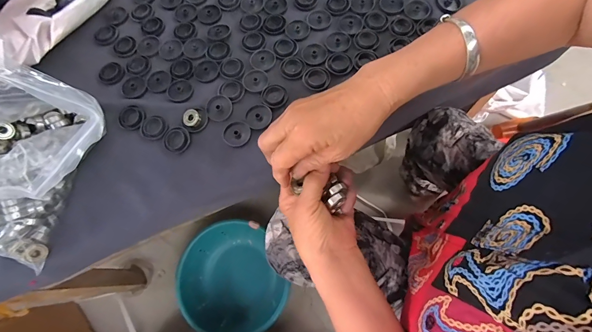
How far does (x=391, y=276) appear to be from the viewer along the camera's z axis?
38.0 cm

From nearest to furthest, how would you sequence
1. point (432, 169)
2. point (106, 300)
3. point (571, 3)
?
point (571, 3) → point (432, 169) → point (106, 300)

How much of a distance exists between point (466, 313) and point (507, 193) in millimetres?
105

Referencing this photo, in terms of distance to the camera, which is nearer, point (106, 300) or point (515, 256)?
point (515, 256)

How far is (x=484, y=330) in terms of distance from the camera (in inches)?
8.81

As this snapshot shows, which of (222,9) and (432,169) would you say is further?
(432,169)

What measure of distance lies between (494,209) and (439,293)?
0.09m

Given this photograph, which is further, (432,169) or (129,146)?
(432,169)

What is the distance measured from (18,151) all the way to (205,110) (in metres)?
0.20

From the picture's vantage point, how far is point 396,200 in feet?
2.73

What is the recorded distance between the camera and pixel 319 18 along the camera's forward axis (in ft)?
1.41

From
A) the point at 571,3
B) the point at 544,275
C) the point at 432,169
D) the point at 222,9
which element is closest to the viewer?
the point at 544,275

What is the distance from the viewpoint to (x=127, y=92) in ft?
1.34

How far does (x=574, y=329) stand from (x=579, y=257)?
3.8cm

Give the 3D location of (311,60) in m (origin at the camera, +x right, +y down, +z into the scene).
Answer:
(0.021, -0.140, 0.410)

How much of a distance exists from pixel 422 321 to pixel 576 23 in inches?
11.53

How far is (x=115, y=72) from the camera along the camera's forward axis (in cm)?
42.3

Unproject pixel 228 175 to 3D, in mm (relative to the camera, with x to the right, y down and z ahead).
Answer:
(-82, 11, 377)

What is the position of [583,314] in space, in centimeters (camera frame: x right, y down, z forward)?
(15.3, 7.9, 16.5)

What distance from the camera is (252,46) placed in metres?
0.42

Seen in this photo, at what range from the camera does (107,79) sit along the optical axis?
0.42m

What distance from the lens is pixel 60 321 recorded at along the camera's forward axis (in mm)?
716

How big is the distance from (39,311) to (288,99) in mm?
761
